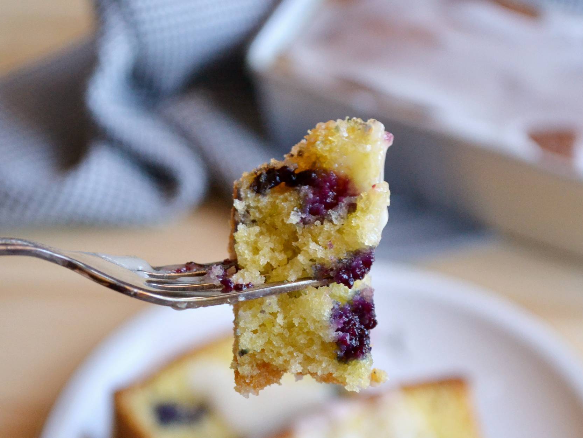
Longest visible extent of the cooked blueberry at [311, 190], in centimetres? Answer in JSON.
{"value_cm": 1.9}
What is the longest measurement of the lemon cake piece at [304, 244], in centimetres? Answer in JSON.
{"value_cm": 4.7}
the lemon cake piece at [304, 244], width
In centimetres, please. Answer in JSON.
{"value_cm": 2.6}
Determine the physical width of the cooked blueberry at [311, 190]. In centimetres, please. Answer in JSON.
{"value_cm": 1.0}
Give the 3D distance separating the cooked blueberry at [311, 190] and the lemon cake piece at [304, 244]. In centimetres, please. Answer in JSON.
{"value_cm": 1.0}
